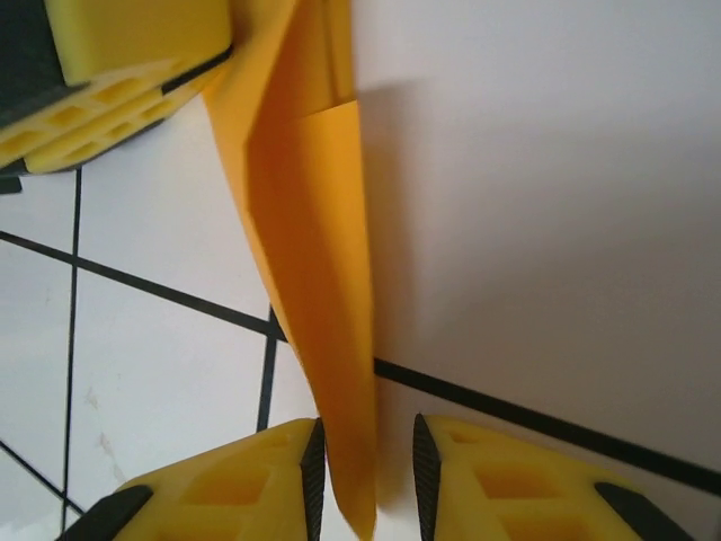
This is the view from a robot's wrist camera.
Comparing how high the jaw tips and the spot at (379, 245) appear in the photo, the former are lower.
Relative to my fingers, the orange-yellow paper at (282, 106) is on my left.
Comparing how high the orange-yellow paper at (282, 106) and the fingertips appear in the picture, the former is higher.
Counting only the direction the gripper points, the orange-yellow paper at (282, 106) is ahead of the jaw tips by 0.039 metres.
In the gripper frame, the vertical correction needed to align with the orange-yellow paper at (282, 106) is 0.062 metres up.
